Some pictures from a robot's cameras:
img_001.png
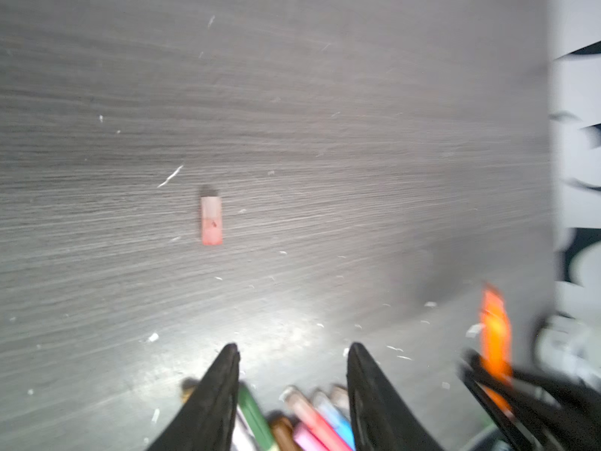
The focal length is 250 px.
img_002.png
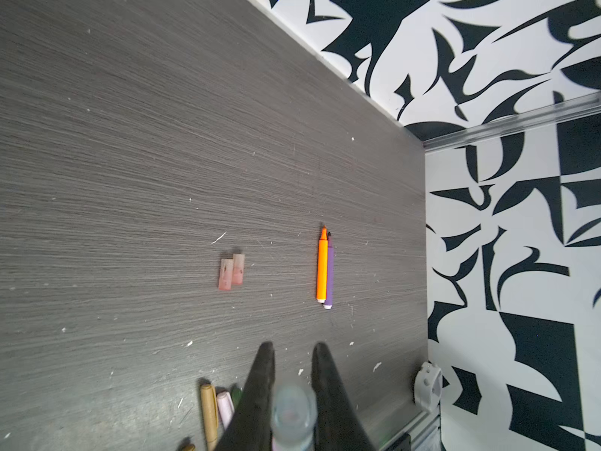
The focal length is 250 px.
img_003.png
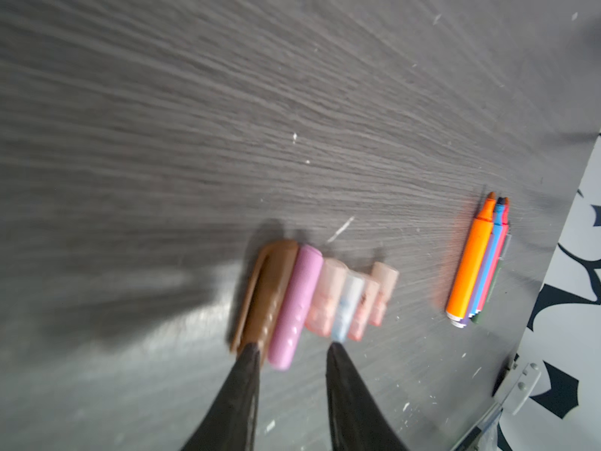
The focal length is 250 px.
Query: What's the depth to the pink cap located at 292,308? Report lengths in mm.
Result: 122 mm
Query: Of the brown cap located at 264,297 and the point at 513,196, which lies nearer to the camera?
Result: the brown cap located at 264,297
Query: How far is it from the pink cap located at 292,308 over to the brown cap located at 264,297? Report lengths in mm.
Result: 17 mm
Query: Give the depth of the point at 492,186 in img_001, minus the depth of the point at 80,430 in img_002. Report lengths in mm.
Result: 183 mm
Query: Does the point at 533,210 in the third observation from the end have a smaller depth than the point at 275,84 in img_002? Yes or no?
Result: no
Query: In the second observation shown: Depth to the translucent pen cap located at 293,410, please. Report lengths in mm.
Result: 65 mm
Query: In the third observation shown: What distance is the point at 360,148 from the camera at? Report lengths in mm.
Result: 134 mm
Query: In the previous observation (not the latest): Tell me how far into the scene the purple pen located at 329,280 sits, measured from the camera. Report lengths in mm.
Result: 444 mm
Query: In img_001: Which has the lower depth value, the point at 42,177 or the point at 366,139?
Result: the point at 42,177
